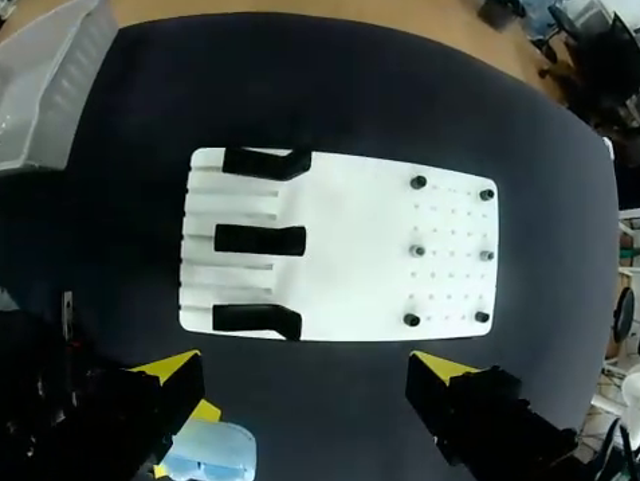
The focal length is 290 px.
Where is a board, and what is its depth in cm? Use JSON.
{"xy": [349, 268], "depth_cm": 23.2}
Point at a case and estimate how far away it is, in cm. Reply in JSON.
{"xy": [212, 454], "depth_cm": 8.9}
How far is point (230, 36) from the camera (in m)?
0.23
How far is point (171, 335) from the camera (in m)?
0.22
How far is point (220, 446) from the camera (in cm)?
9.1
